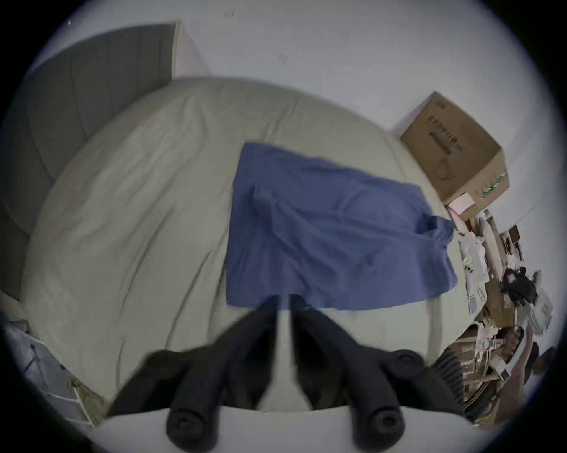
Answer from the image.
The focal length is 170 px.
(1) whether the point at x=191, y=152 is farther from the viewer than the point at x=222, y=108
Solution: Nope
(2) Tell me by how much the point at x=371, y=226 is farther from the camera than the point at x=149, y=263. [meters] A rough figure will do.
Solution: The depth gap between the point at x=149, y=263 and the farther point at x=371, y=226 is 0.13 meters.
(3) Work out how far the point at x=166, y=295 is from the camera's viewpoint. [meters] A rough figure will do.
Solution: The range from the camera to the point at x=166, y=295 is 0.15 meters.
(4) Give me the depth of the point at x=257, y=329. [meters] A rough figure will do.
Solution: The range from the camera to the point at x=257, y=329 is 0.07 meters.
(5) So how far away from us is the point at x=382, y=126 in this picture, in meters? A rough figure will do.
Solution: Looking through the camera, the point at x=382, y=126 is about 0.86 meters away.
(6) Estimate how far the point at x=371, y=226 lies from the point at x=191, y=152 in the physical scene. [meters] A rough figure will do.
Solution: The actual distance between the point at x=191, y=152 and the point at x=371, y=226 is close to 0.37 meters.
